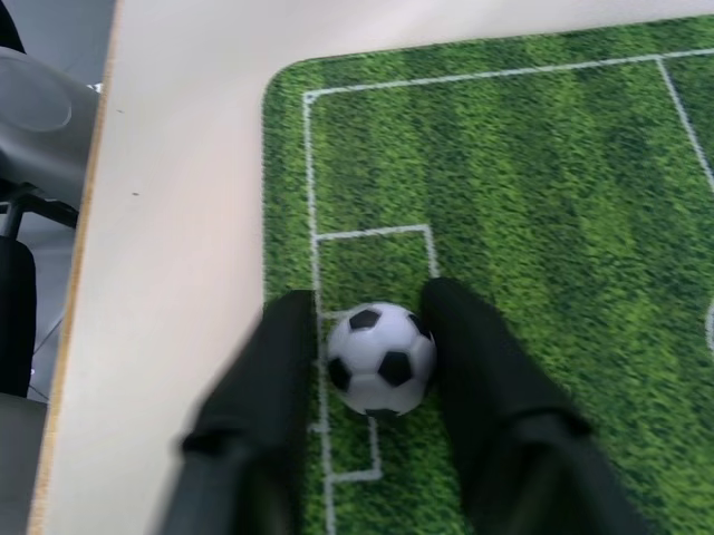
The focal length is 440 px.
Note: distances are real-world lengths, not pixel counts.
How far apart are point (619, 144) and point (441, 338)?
0.08 m

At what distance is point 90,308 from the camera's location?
0.370 ft

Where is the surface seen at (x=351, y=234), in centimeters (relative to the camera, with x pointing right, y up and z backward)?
(0.0, 0.8, -11.6)

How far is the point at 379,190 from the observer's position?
0.400ft

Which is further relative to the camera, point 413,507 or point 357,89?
point 357,89

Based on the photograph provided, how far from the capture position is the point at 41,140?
1.017 feet

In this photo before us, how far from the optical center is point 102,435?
104mm

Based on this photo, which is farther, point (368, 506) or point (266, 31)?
point (266, 31)

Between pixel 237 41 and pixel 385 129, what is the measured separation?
0.06 meters

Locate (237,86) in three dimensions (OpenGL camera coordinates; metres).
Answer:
(-0.036, 0.058, -0.140)

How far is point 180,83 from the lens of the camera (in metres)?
0.14

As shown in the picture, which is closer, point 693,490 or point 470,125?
point 693,490

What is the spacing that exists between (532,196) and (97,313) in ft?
0.39

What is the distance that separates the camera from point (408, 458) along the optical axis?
9.6cm

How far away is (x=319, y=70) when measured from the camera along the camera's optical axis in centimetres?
13.8

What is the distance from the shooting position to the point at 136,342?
11.3 centimetres

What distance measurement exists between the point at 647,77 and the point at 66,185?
0.37m

